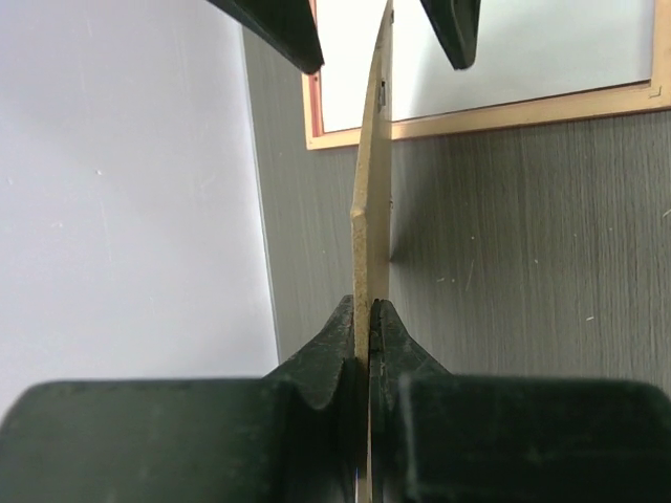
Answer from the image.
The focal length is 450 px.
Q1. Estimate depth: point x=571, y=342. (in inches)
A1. Estimated at 15.8 in.

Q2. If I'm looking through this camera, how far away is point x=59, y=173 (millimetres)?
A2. It's 626 mm away.

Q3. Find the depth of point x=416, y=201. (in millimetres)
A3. Roughly 519 mm from the viewpoint.

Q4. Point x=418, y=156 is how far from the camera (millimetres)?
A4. About 507 mm from the camera.

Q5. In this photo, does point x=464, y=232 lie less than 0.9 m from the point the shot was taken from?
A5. yes

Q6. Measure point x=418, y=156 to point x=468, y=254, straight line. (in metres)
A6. ~0.124 m

